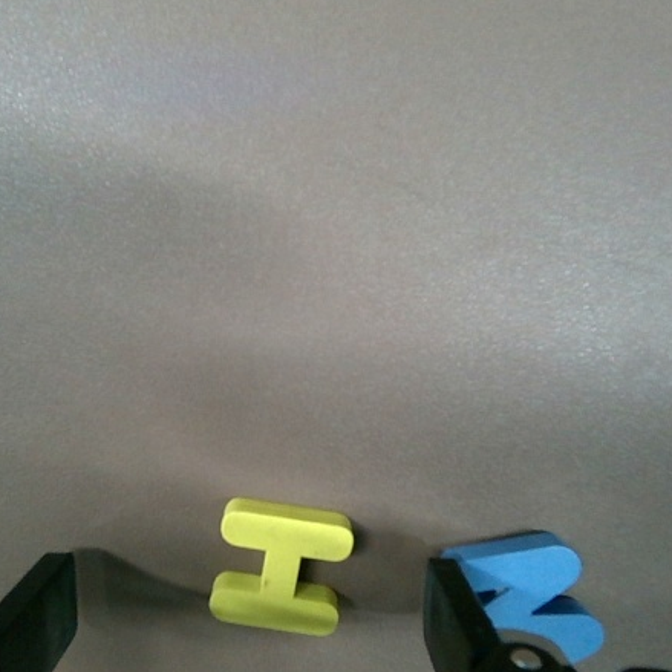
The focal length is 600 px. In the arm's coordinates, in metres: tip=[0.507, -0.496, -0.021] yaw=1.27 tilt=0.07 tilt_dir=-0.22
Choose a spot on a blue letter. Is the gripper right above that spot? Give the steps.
Blue letter: at (534, 590)
Where the gripper would land: (250, 587)
Gap right in the picture ≈ 0.071 m
Gap up in the picture ≈ 0.008 m
Picture right, in the arm's axes = (cos(yaw), sin(yaw)) = (cos(1.27), sin(1.27)) = (0.296, 0.955)
Picture up, in the arm's axes = (-sin(yaw), cos(yaw)) = (-0.955, 0.296)
Move = gap right · picture right + gap up · picture up = 0.071 · (0.296, 0.955) + 0.008 · (-0.955, 0.296) = (0.013, 0.070) m
Target = tip + move = (0.507, -0.496) + (0.013, 0.070) = (0.520, -0.426) m
Length of the move = √(0.013² + 0.070²) = 0.071 m
Lined up (within 0.02 m)? 0.071 ≥ 0.02, so no
